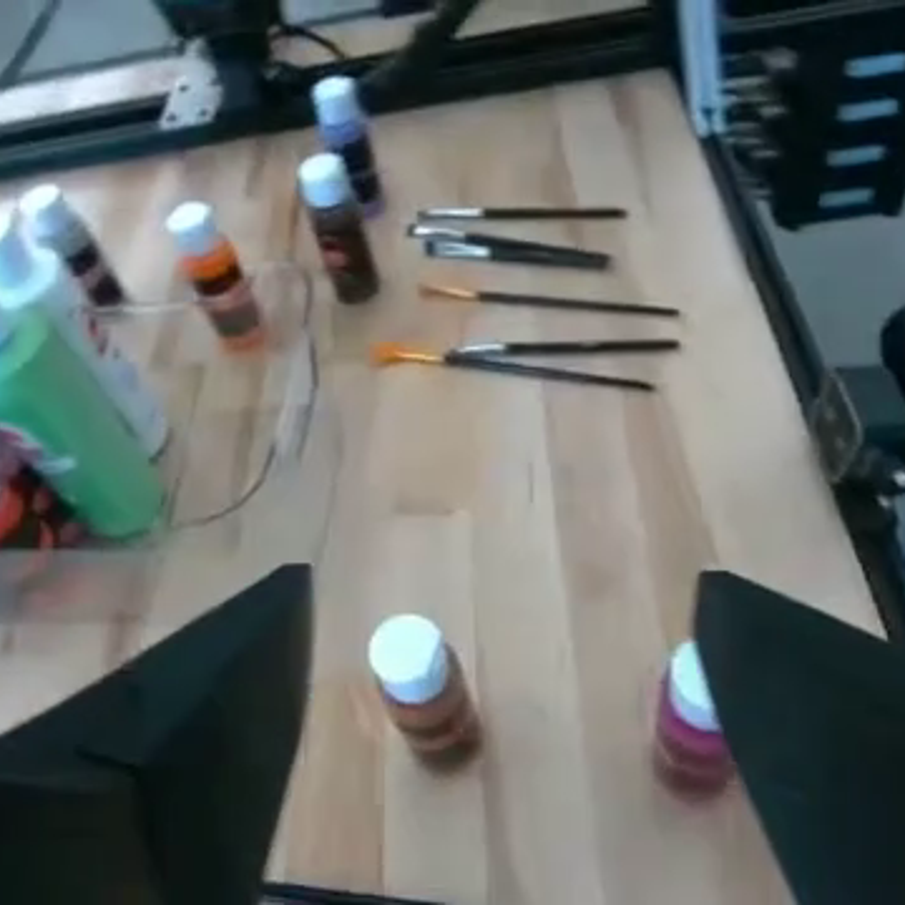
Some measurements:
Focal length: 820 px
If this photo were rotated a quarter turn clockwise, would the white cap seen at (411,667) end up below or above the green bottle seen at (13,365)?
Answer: below
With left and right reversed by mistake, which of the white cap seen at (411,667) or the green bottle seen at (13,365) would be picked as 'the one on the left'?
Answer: the white cap
